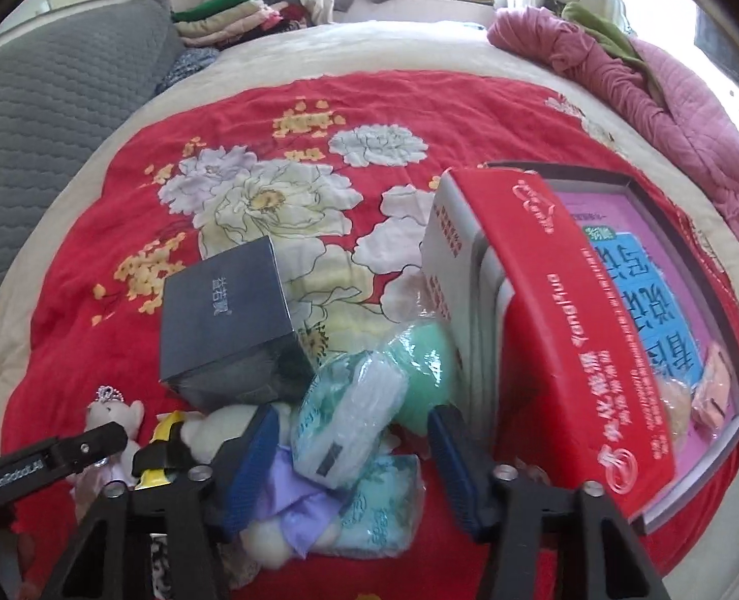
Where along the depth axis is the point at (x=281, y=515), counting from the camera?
Somewhere near 9.2 centimetres.
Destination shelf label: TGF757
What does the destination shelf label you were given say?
The destination shelf label is TGF757.
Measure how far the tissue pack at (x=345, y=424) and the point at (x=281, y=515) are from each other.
Around 4.5 centimetres, point to point.
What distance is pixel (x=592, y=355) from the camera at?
Roughly 9.4 centimetres from the viewpoint.
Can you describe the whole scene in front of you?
I'm looking down at a bed with a red floral cover, with my dark gripper at the bottom of the view. Soft toys and plastic-wrapped packs lie near the gripper, with a dark box behind them and a big red and white box resting by a tray on the right. Folded fabrics and a bunched pink quilt are at the far end.
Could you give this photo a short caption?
Soft toys, boxes and wrapped packs are gathered on a red floral bedspread in front of a gripper.
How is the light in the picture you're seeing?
Daylight seems to come from the upper right, where it is very bright, while the rest of the scene is softer and a little hazy.
